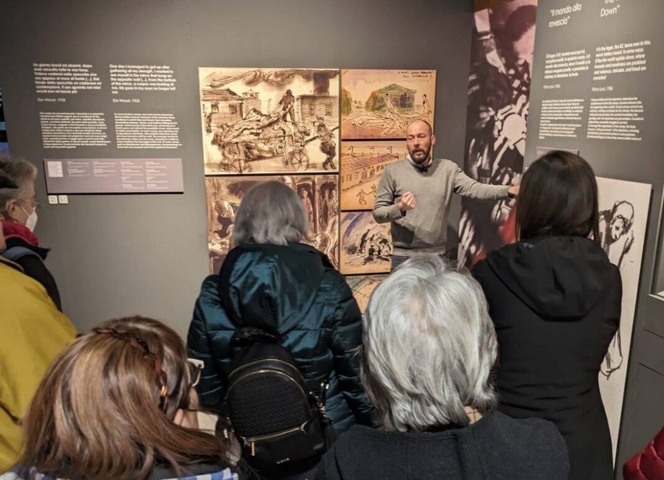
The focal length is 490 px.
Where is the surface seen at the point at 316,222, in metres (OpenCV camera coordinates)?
(-0.15, -0.16, 4.54)

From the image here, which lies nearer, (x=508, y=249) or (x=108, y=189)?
(x=508, y=249)

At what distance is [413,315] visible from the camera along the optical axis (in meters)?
1.13

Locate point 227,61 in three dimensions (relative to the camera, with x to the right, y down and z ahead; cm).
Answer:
(-88, -151, 413)

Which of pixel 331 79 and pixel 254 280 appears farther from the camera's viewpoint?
pixel 331 79

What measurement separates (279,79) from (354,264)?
1831 millimetres

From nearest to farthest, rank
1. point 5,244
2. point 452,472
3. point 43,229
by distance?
1. point 452,472
2. point 5,244
3. point 43,229

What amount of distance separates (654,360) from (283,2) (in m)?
3.70

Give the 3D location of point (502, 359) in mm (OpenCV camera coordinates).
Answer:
(657, 461, 1882)

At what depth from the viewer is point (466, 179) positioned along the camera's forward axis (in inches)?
161

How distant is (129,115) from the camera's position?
13.3 feet

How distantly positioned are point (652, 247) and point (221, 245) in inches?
129

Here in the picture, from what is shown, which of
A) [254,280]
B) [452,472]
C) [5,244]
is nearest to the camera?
[452,472]

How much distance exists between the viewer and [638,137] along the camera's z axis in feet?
8.47

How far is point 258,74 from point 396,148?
4.63 feet

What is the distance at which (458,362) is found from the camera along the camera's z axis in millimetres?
1100

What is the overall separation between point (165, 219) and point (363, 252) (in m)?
1.85

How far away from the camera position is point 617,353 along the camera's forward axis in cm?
278

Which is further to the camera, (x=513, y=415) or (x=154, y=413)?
(x=513, y=415)

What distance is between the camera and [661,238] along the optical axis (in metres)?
2.49

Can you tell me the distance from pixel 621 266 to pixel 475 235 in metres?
1.78

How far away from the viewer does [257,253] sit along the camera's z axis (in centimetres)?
184

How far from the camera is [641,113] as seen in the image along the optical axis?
8.39 feet
